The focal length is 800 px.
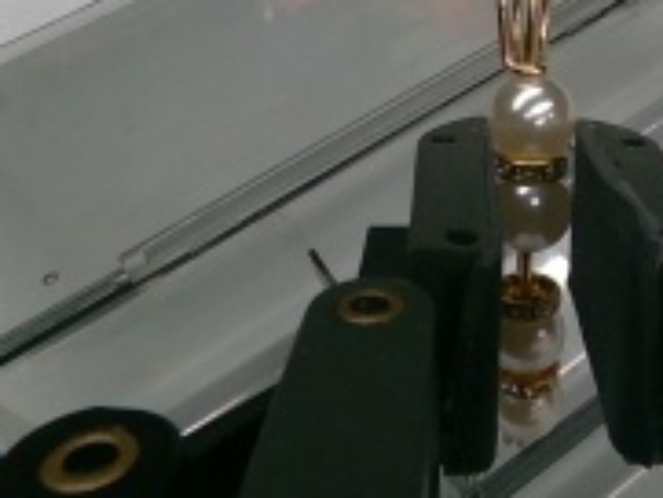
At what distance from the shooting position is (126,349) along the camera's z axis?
0.561 feet

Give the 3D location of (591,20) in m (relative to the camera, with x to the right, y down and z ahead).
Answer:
(0.057, -0.050, 0.164)

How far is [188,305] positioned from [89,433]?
0.104 metres

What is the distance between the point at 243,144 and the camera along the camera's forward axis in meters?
0.218

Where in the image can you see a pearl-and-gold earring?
(529, 122)

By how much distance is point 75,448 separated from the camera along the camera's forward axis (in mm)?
67

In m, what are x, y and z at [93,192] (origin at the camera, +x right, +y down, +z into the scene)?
(-0.060, -0.015, 0.221)

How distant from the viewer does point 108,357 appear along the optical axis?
0.169 meters

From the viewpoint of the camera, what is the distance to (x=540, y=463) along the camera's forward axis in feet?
0.494

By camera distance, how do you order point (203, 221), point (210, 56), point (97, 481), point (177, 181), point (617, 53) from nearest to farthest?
1. point (97, 481)
2. point (203, 221)
3. point (617, 53)
4. point (177, 181)
5. point (210, 56)

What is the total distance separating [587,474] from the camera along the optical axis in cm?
15.6

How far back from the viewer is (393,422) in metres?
0.062

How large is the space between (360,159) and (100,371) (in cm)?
6.7

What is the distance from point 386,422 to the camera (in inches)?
2.44

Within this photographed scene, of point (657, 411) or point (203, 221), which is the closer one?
point (657, 411)

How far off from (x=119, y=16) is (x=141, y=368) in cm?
12.4

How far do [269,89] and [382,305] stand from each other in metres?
0.159

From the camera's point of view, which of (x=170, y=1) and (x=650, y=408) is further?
(x=170, y=1)
